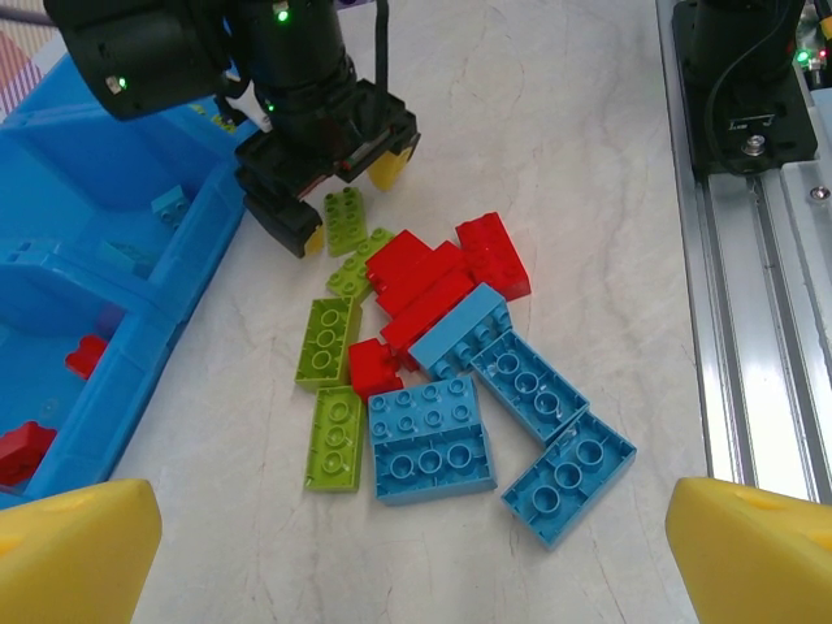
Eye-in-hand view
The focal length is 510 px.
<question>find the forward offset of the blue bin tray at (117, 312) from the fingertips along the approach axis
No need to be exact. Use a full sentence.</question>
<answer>Along the tool axis, the blue bin tray at (117, 312) sits beyond the tool tip by 26 cm.</answer>
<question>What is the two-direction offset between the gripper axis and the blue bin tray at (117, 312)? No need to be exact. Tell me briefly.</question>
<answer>The gripper should go 21 cm left and 9 cm down.</answer>
